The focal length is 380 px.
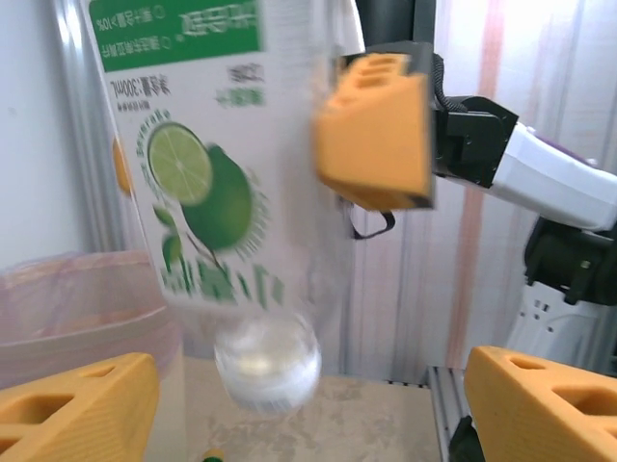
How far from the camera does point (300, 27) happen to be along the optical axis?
0.089 m

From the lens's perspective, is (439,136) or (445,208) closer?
(439,136)

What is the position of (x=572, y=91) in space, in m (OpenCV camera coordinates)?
(0.436, -0.223, 0.606)

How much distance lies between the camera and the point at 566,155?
323mm

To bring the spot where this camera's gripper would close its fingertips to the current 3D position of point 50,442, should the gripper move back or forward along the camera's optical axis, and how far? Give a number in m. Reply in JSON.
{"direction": "back", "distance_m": 0.036}

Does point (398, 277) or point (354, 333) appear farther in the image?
point (354, 333)

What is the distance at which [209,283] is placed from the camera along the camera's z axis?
0.403 feet

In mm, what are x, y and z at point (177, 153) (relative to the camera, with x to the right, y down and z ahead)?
(-36, -22, 108)

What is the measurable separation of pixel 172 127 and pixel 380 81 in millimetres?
62

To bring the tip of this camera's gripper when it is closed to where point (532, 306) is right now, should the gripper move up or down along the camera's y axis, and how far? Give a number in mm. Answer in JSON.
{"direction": "down", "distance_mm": 52}

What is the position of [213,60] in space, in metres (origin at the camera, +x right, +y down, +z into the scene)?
(-0.023, -0.043, 0.095)

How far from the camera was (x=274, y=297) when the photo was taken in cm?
11.9

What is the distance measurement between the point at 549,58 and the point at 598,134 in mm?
151

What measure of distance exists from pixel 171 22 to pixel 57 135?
2.816 ft

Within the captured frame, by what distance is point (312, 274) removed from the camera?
0.118 metres

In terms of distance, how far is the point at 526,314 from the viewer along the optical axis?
41.7cm

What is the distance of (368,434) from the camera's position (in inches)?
24.77

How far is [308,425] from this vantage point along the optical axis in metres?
0.648

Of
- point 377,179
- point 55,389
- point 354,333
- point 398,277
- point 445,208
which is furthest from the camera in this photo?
point 354,333

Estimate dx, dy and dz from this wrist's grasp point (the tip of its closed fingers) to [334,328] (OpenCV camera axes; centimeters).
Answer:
(6.3, 18.3, 72.3)

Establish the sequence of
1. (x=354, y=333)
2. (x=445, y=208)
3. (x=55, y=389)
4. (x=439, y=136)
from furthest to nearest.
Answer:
(x=354, y=333) → (x=445, y=208) → (x=439, y=136) → (x=55, y=389)

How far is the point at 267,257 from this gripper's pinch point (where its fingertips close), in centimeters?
3.4

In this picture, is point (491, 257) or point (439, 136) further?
point (491, 257)

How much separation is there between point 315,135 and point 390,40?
16.6cm

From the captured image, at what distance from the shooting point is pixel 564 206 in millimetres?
338

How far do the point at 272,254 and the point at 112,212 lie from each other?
2.766 feet
